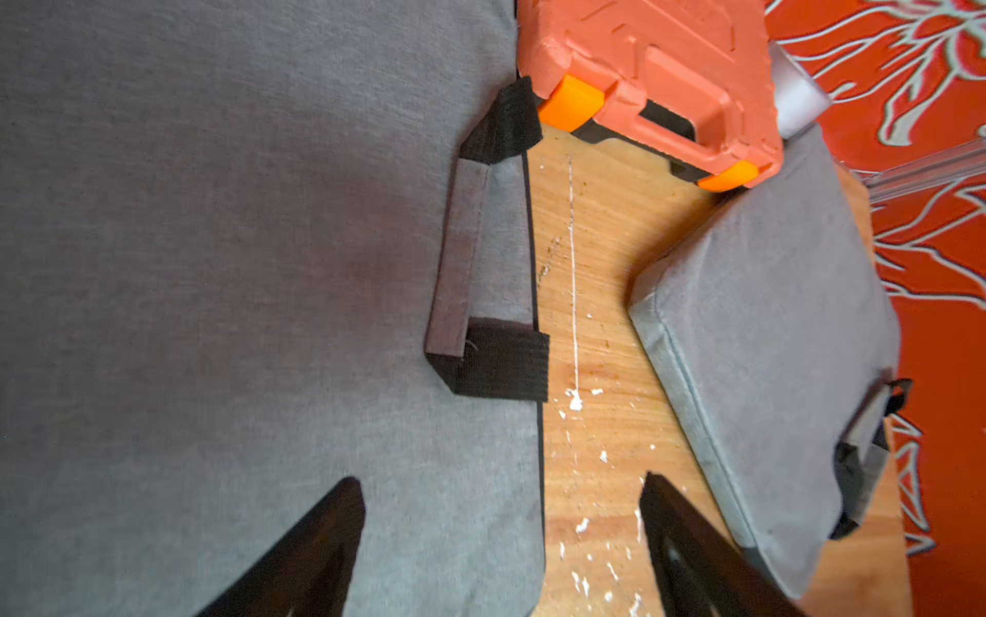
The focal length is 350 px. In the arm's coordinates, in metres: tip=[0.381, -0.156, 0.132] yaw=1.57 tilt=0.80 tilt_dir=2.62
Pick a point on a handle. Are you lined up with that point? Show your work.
Handle: pixel (458, 256)
Where the gripper would land if lowered vertically: (420, 447)
Error right in the picture ≈ 0.015 m
Error up in the picture ≈ 0.088 m
Picture right, in the arm's axes = (cos(yaw), sin(yaw)) = (cos(1.57), sin(1.57)) = (0.001, 1.000)
Picture up, in the arm's axes = (-sin(yaw), cos(yaw)) = (-1.000, 0.001)
Move = error right × picture right + error up × picture up = 0.015 × (0.001, 1.000) + 0.088 × (-1.000, 0.001) = (-0.088, 0.015) m
Goal = tip + move = (0.381, -0.156) + (-0.088, 0.015) = (0.293, -0.141) m
Distance to move = √((-0.088)² + 0.015²) = 0.089 m
Lined up (within 0.02 m)? 0.089 ≥ 0.02, so no
